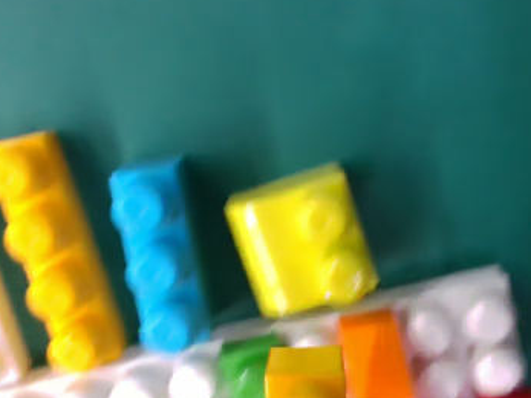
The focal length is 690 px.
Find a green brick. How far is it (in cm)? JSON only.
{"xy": [244, 352], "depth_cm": 36.0}
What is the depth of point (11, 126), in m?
0.366
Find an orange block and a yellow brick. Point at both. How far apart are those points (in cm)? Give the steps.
Orange block: at (377, 365), depth ≈ 35.6 cm
Yellow brick: at (296, 227), depth ≈ 34.7 cm
Gap in the image plane ≈ 8.2 cm
Depth gap = 35.6 − 34.7 = 0.9 cm
Distance = √(gap in the image plane² + depth gap²) = √(8.2² + 0.9²) = 8.2 cm
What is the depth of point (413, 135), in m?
0.378
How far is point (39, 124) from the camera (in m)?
0.366
